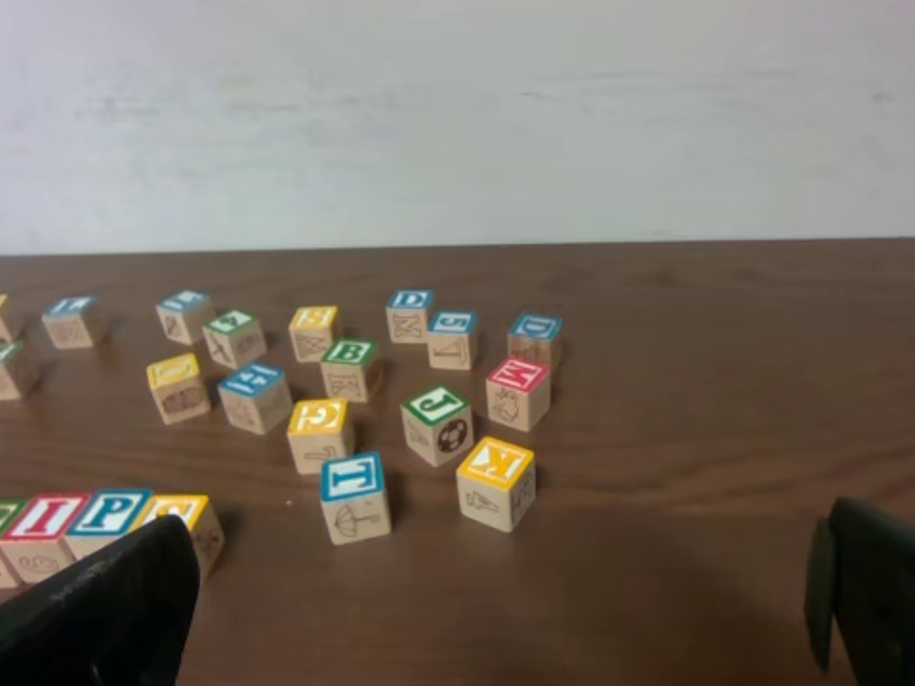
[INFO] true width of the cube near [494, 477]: 1.7 inches
